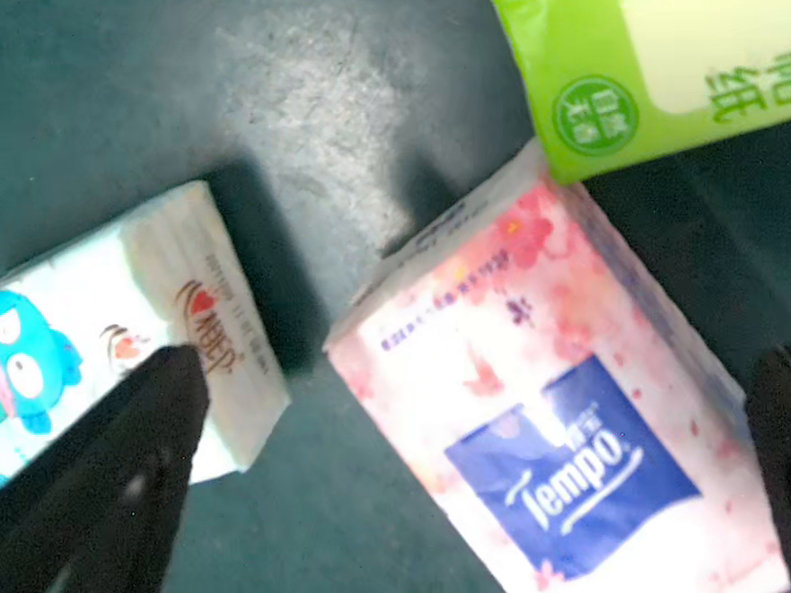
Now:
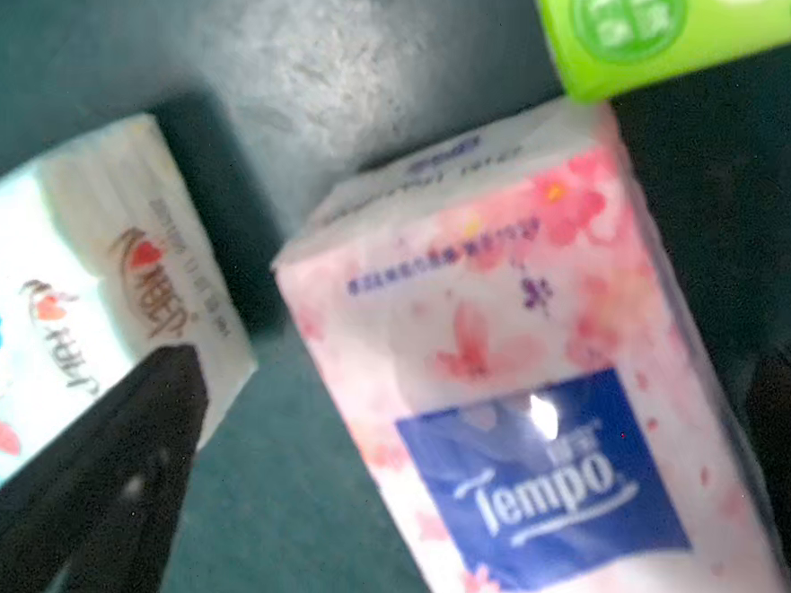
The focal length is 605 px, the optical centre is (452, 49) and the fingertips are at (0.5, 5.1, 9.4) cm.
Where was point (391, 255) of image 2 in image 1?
[408, 311]
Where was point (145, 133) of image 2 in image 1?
[200, 197]
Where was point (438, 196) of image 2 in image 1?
[433, 255]
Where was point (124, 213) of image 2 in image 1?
[185, 267]
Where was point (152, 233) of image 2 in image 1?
[207, 284]
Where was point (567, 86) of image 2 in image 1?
[549, 172]
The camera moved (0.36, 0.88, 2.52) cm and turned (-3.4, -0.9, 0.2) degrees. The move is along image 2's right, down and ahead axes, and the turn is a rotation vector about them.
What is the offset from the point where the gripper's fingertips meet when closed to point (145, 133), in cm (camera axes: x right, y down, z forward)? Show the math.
Same point in image 1: (200, 197)
Lens distortion: small
Corrected for the turn = (200, 197) rotated by (3.4, 0.9, -0.2) degrees = (215, 159)
Shift in x = 215 - 145 = 70 px
Pixels from centre = 215 - 452 = -237 px
Depth = (focal length · move right - pixels from centre · move ahead) / shift = (605 · 0.36 - (-237) · 2.52) / 70 = (217.8 - (-597.24)) / 70 = 815.04 / 70 = 11.6 cm
Right of the camera = (x - centre x) · depth / focal length = (145 - 452) · 11.6 / 605 = -5.9 cm
Down from the camera = (y - centre y) · depth / focal length = (133 - 49) · 11.6 / 605 = 1.6 cm
From the fingertips = (right, down, depth) - fingertips = (-5.9, 1.6, 11.6) - (0.5, 5.1, 9.4) = (-6.4, -3.5, 2.2) cm
Between the fingers? no
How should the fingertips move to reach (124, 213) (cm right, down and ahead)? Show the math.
Same point in image 1: (185, 267)
Lens distortion: small
Corrected for the turn = (185, 267) rotated by (3.4, 0.9, -0.2) degrees = (202, 227)
Shift in x = 202 - 124 = 78 px
Pixels from centre = 202 - 452 = -250 px
Depth = (focal length · move right - pixels from centre · move ahead) / shift = (605 · 0.36 - (-250) · 2.52) / 78 = (217.8 - (-630)) / 78 = 847.8 / 78 = 10.9 cm
Right of the camera ≈ -5.9 cm
Down from the camera ≈ 2.8 cm
From the fingertips = (right, down, depth) - fingertips = (-5.9, 2.8, 10.9) - (0.5, 5.1, 9.4) = (-6.4, -2.3, 1.5) cm
Between the fingers? no
